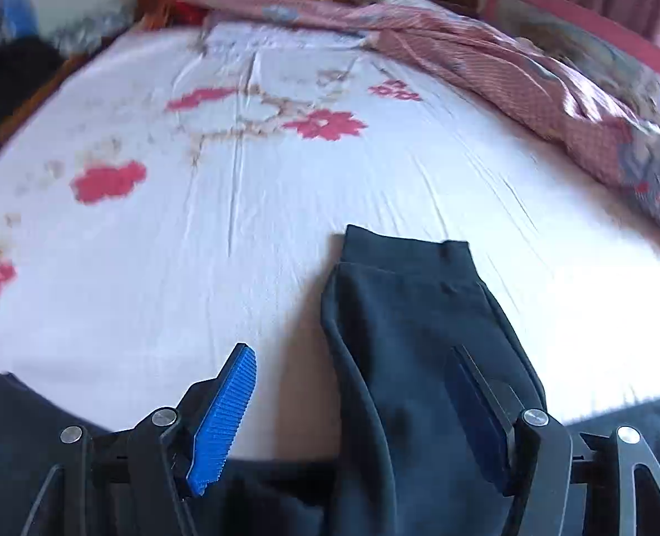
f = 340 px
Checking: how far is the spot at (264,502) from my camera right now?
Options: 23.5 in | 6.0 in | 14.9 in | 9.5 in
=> 6.0 in
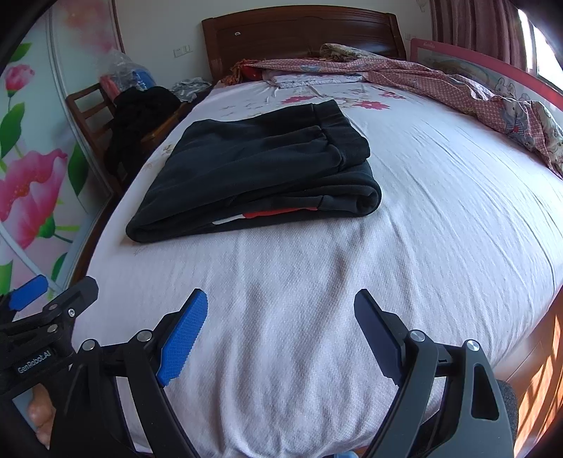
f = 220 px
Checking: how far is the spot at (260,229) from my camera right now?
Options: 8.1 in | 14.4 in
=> 8.1 in
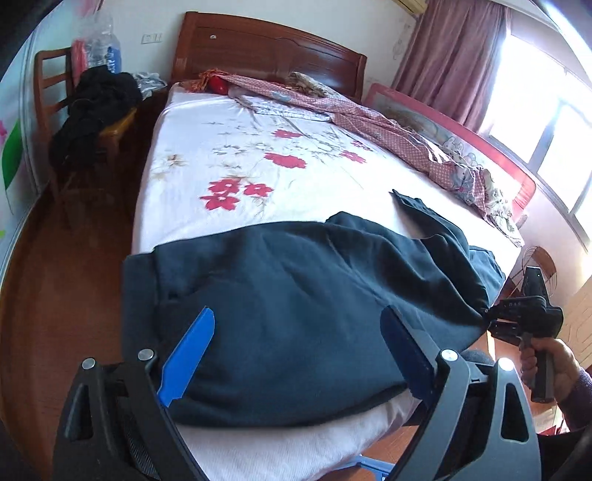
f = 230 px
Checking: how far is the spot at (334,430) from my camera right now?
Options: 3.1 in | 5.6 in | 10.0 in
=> 5.6 in
